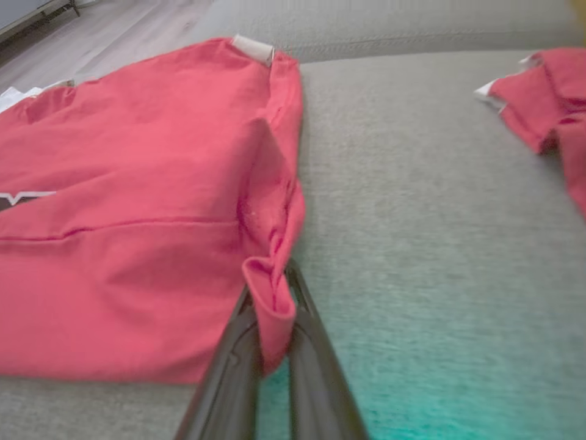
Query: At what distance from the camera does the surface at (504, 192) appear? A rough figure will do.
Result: Roughly 13 centimetres.
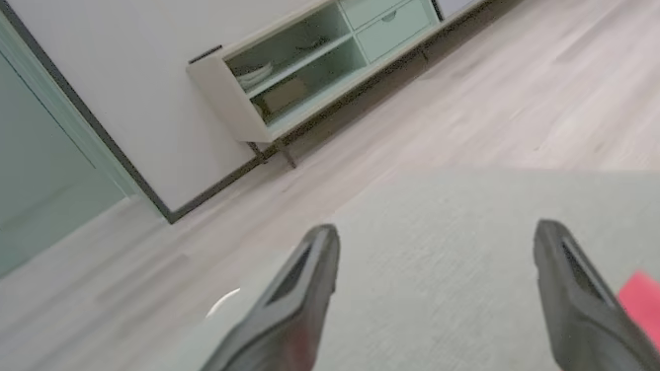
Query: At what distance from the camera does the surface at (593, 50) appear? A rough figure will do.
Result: Roughly 150 centimetres.
